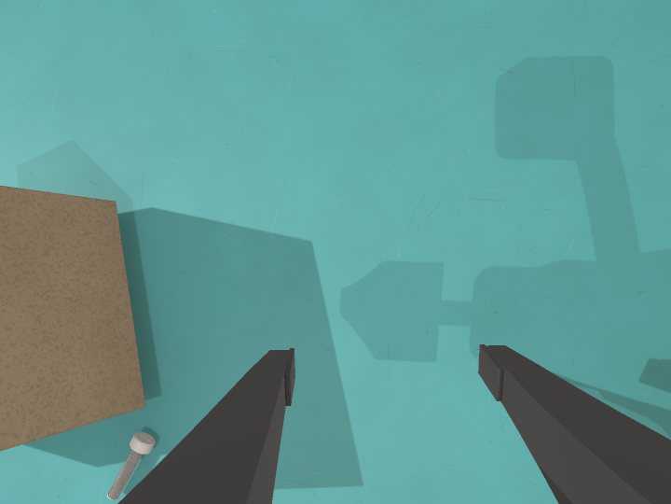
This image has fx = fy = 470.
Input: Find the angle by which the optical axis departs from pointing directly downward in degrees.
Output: 13°
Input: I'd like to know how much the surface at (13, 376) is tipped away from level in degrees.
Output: 70°
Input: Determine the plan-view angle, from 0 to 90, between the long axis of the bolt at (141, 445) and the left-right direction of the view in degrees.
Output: 60°
